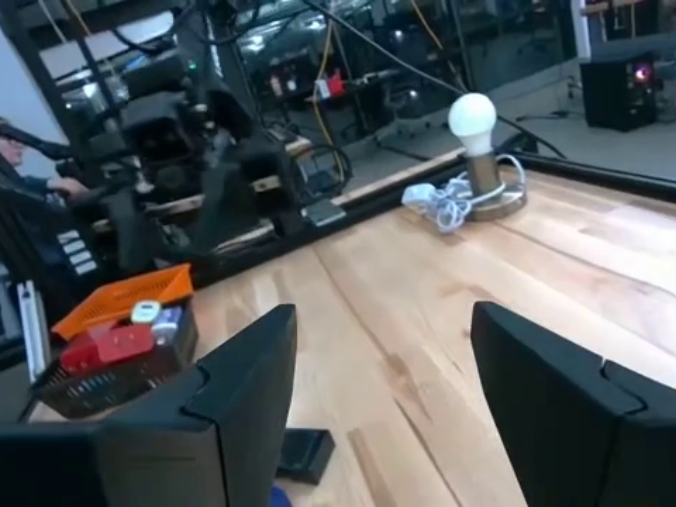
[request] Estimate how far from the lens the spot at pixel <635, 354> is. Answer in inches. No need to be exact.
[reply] 12 in
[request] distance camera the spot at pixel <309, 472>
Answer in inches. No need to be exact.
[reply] 12 in
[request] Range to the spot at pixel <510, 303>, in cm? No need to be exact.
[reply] 41 cm
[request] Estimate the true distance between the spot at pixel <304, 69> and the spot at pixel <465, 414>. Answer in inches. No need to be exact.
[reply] 158 in
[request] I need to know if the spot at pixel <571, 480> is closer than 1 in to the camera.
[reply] No
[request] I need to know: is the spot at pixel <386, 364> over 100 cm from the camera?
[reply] No
